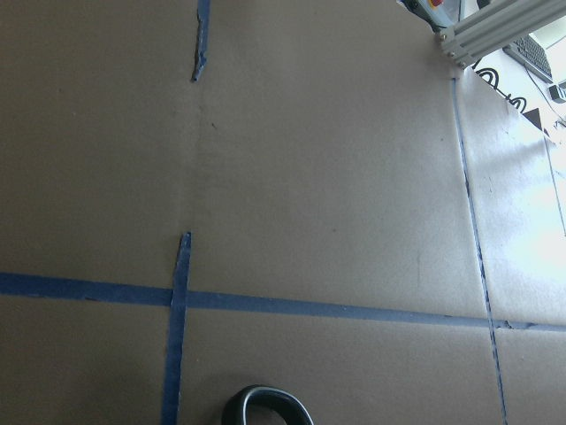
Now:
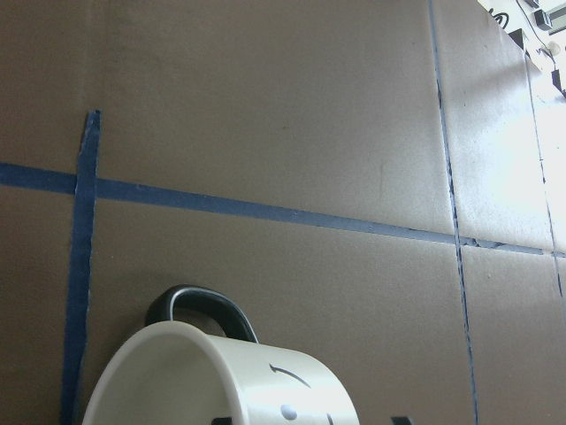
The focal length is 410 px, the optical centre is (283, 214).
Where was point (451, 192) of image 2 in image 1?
[482, 276]
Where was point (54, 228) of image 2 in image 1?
[155, 338]
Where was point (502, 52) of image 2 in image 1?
[522, 136]
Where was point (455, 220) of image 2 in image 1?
[488, 303]
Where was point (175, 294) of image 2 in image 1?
[247, 396]
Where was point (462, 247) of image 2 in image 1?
[496, 330]
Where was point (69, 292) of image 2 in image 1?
[165, 394]
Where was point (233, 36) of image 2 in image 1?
[291, 155]
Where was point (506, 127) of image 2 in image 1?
[530, 207]
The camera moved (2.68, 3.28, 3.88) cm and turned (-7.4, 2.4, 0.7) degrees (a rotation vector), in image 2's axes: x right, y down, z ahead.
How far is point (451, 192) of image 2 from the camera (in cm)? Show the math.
Match in image 1: (482, 276)
Lens distortion: small
Corrected for the turn = (482, 276) rotated by (7.4, -2.4, -0.7) degrees = (460, 220)
Parallax in y = 220 - 192 = 28 px
Pixels from centre = 220 - 214 = 6 px
Depth = (focal length · move down - pixels from centre · move ahead) / parallax = (410 · 3.28 - 6 · 3.88) / 28 = (1344.8 - 23.28) / 28 = 1321.52 / 28 = 47.2 cm
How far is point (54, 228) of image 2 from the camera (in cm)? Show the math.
Match in image 1: (155, 338)
Lens distortion: small
Corrected for the turn = (155, 338) rotated by (7.4, -2.4, -0.7) degrees = (141, 285)
Parallax in x = 141 - 54 = 87 px
Pixels from centre = 141 - 283 = -142 px
Depth = (focal length · move right - pixels from centre · move ahead) / parallax = (410 · 2.68 - (-142) · 3.88) / 87 = (1098.8 - (-550.96)) / 87 = 1649.76 / 87 = 19.0 cm
